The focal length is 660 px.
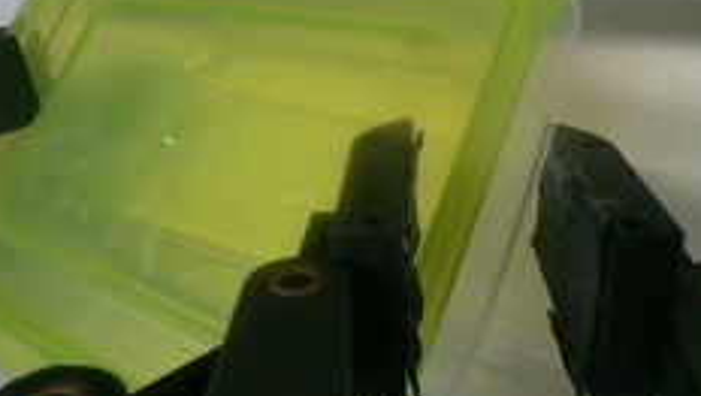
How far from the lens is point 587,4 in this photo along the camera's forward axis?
0.538ft

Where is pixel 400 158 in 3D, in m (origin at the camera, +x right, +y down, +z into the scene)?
(0.007, -0.006, 0.093)

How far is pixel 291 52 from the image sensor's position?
0.177 m

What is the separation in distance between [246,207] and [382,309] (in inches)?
4.02

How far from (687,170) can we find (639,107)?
20 mm

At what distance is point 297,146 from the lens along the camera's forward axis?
0.567 ft

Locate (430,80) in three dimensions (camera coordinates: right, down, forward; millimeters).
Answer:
(20, -28, 155)

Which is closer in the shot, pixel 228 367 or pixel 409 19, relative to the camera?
pixel 228 367

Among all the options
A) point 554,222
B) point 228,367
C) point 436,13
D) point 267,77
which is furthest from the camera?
point 267,77

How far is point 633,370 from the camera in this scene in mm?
77

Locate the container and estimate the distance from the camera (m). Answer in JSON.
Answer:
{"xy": [231, 125], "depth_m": 0.182}

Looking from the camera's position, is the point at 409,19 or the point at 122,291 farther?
the point at 122,291

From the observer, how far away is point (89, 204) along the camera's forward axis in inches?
7.64

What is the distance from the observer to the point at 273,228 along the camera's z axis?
0.172 meters

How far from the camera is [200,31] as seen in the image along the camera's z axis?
0.621ft

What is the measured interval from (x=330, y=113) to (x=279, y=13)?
3.3 cm

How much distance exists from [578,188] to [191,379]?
0.052 m

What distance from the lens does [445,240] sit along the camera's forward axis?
0.096m
